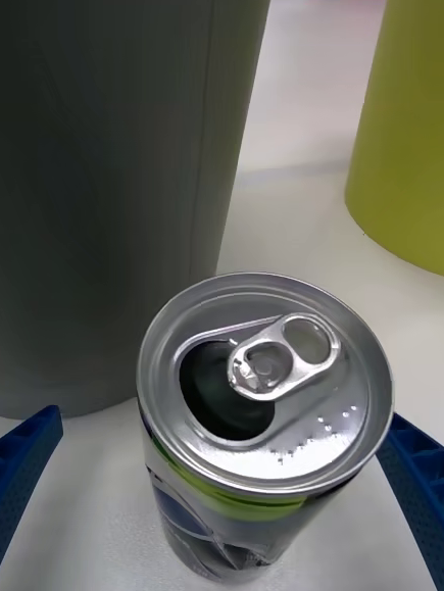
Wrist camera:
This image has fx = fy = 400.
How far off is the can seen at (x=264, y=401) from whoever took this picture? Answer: 0.079 m
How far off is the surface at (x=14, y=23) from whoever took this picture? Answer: 0.069 m
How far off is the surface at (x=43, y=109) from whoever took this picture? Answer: 0.081 m
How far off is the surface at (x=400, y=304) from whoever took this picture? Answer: 0.240 m
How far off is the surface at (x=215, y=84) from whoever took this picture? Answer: 0.107 m
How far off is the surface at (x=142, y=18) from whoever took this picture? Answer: 0.080 m
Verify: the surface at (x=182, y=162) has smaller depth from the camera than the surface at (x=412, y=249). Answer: yep
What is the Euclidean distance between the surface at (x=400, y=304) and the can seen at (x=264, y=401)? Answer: 0.189 m
